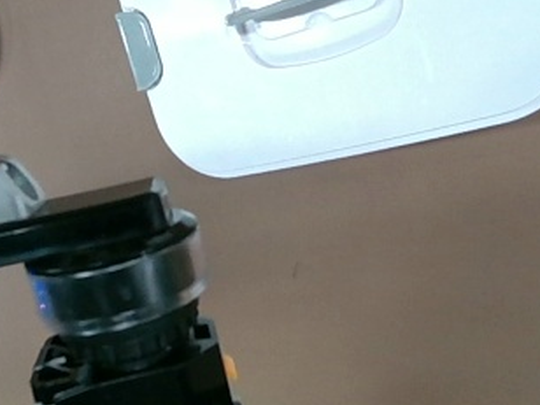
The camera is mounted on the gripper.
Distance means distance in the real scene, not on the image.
| est. distance pixel (132, 37) to pixel (30, 88) | 13.7 inches |
| range pixel (78, 321) to pixel (381, 349) | 24.6 inches |
| depth of pixel (30, 88) | 32.6 inches |
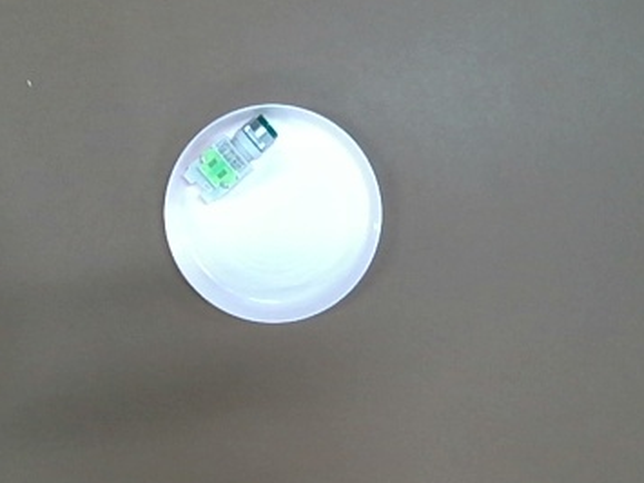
| est. distance pixel (80, 313) to pixel (496, 345) | 14.7 inches |
| range pixel (75, 429) to pixel (338, 473) | 9.8 inches |
| depth of pixel (146, 440) | 25.0 inches |
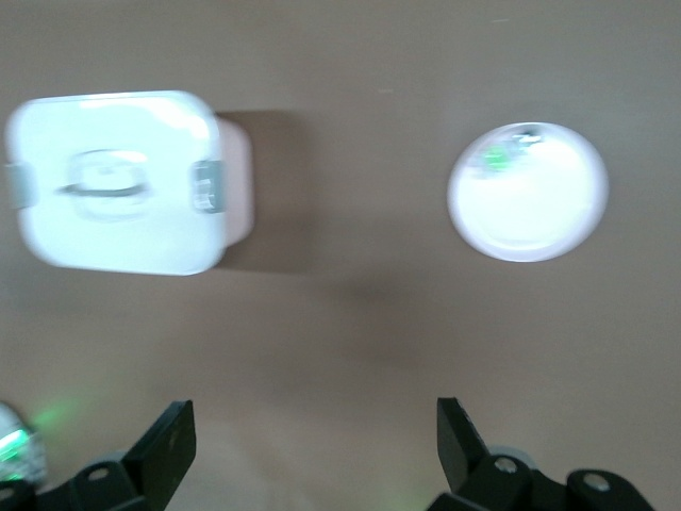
| est. distance pixel (203, 126) to pixel (215, 296) | 13.1 inches |
| range pixel (386, 414) to pixel (89, 169) | 23.1 inches |
| depth of pixel (480, 290) | 23.8 inches |
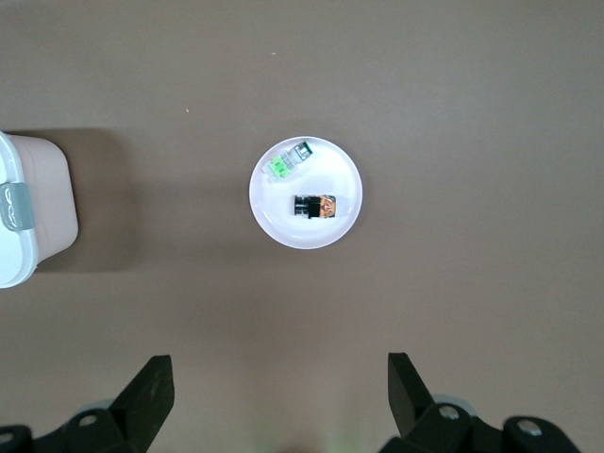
| est. distance pixel (256, 114) to pixel (385, 420) | 24.0 inches |
| range pixel (71, 103) to pixel (466, 312) | 30.3 inches |
| depth of pixel (71, 103) | 24.2 inches |
